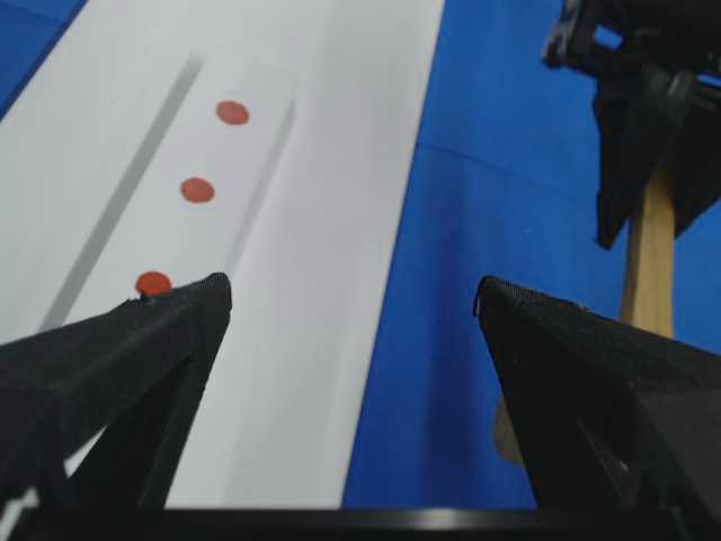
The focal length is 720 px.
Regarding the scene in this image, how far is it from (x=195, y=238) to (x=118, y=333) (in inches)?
9.06

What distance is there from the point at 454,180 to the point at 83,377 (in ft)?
1.14

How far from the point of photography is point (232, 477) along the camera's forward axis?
0.29 metres

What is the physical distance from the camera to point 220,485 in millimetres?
287

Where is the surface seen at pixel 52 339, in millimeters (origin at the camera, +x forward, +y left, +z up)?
(113, 47, -12)

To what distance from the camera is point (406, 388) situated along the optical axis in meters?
0.34

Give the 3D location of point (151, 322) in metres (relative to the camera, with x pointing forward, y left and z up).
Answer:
(0.124, 0.034, -0.010)

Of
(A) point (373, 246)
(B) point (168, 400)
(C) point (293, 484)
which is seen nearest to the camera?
(B) point (168, 400)

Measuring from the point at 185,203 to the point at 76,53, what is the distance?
0.392ft

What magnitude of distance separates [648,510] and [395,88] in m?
0.40

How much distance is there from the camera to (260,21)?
1.485 ft

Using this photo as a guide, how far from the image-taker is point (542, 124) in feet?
1.57

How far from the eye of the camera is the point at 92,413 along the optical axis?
0.10m

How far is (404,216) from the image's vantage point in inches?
15.68

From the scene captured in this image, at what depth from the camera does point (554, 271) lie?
408 mm

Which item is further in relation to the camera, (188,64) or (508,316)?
(188,64)

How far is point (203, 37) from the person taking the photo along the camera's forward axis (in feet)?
1.41

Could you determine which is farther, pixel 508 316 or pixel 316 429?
pixel 316 429

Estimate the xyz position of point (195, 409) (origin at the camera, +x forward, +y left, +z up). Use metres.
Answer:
(0.144, 0.031, -0.029)

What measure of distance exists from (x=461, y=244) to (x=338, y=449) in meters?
0.14

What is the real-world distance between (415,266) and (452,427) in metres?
0.09

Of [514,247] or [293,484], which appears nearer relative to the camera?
[293,484]

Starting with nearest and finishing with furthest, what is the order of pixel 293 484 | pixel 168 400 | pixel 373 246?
pixel 168 400 → pixel 293 484 → pixel 373 246
